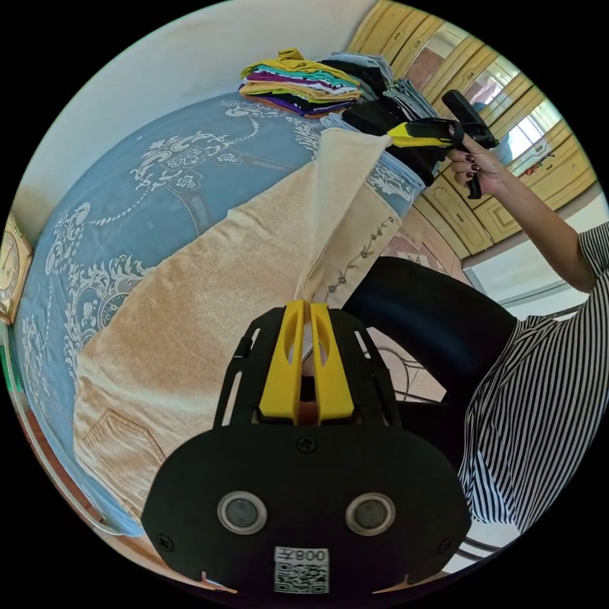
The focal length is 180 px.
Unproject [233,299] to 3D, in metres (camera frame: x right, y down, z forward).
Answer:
(-0.110, -0.018, 0.248)

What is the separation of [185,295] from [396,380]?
113.5 cm

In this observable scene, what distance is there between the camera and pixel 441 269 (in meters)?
1.30

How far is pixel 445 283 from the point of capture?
28.5 centimetres

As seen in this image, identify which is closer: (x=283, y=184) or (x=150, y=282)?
(x=150, y=282)

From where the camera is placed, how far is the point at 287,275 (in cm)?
27.4

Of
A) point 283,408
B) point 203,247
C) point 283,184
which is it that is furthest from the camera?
point 283,184

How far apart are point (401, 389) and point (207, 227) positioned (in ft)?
4.06

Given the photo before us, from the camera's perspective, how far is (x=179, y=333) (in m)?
0.22

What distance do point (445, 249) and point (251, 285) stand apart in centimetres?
190.7

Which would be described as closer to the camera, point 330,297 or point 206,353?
point 206,353

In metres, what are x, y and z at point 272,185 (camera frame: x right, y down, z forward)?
(-0.078, -0.275, 0.330)

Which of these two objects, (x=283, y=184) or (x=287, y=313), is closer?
(x=287, y=313)

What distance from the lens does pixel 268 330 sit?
9.6 centimetres

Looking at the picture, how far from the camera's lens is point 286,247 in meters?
0.29

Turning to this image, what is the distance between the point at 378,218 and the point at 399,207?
0.453 ft

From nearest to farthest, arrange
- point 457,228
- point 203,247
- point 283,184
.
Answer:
1. point 203,247
2. point 283,184
3. point 457,228

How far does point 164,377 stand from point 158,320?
8.8 cm

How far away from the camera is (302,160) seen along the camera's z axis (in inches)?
14.56

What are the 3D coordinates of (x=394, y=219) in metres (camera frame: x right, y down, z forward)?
(0.215, -0.225, 0.377)

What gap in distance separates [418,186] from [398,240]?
0.81m

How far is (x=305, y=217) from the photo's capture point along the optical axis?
0.31 metres

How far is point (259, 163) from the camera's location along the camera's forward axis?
13.35 inches
